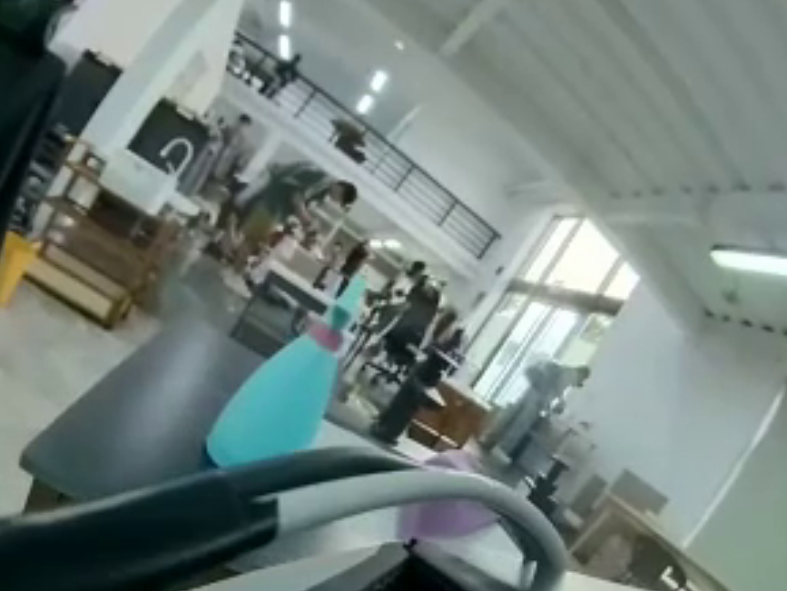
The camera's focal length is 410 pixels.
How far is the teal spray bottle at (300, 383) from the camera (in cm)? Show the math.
True size ≈ 6.2 cm
Opposite edges: (271, 357), (326, 407)
Size in pixels = √((326 - 271)² + (407 - 357)²) = 74 px
Distance = focal length · true size / size in pixels = 410 · 6.2 / 74 = 34.4 cm
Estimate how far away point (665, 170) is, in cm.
246.7
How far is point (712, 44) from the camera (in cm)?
140.4
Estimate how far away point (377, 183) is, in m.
4.276
